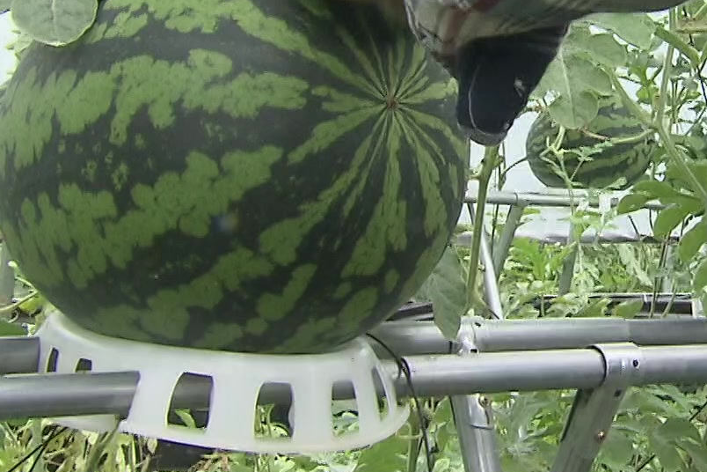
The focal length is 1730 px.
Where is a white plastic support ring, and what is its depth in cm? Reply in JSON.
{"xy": [236, 391], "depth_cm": 94.1}
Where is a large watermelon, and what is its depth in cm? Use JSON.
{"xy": [228, 158], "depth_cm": 97.0}
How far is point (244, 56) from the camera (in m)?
0.983
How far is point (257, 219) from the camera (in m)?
0.975
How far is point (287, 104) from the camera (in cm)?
98.4
